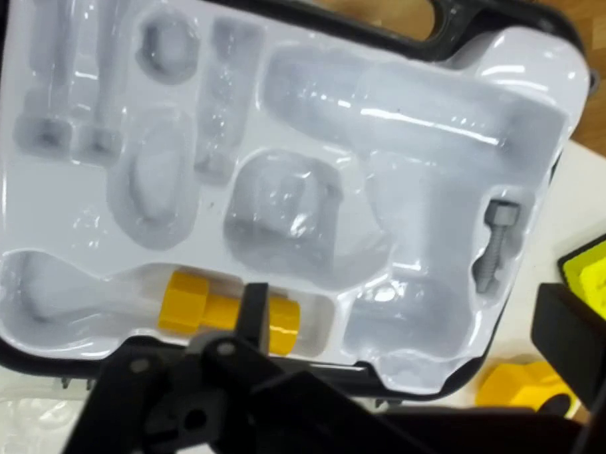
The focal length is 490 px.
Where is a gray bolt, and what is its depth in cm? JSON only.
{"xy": [503, 210], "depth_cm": 26.0}
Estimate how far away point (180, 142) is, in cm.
22.5
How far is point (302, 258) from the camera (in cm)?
26.5
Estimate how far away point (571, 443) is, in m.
0.087
